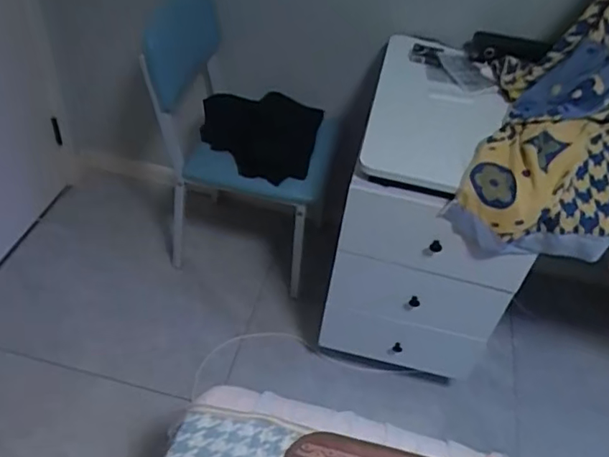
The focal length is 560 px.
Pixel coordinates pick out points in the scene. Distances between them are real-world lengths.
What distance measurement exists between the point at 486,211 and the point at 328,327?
573mm

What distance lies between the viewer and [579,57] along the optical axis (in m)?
1.179

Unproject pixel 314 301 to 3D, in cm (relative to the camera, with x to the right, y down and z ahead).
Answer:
(2.8, 21.4, 164.7)

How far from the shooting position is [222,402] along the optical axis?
969 mm

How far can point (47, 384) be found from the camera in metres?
1.492

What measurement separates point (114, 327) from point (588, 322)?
155.7cm

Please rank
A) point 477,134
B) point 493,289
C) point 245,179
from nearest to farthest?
point 493,289, point 477,134, point 245,179

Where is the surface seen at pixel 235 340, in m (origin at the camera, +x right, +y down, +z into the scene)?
(-0.203, 0.332, 1.659)

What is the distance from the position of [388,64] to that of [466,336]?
0.691 m

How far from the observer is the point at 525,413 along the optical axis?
1.649 m

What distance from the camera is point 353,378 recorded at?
156.9 cm

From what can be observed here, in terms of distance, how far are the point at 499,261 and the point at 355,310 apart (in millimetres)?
384

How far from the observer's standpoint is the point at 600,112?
1.190 metres

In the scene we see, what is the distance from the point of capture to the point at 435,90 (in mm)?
1352

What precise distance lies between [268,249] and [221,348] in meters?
0.342

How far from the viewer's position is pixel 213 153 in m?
1.542

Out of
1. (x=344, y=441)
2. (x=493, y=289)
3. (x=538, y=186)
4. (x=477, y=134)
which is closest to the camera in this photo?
(x=344, y=441)

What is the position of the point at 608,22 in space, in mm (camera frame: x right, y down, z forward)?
(617, -417, 1138)

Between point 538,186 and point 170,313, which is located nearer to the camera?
point 538,186

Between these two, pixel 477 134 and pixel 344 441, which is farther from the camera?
pixel 477 134

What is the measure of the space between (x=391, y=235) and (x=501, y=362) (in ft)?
2.492

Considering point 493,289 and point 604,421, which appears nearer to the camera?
point 493,289

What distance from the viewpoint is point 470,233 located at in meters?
1.110
